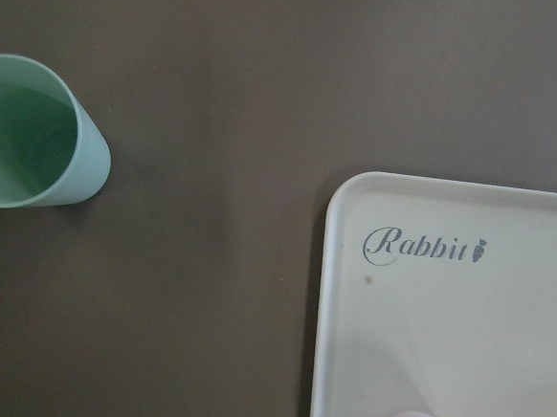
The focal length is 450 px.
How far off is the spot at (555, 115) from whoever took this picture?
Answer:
332 mm
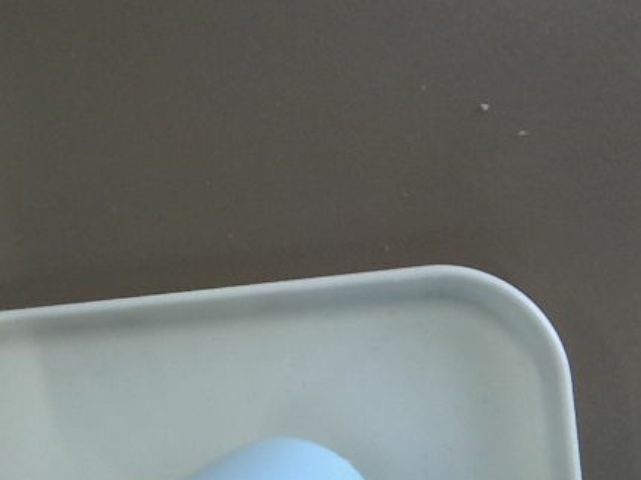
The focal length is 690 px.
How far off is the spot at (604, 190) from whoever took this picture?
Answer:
192 mm
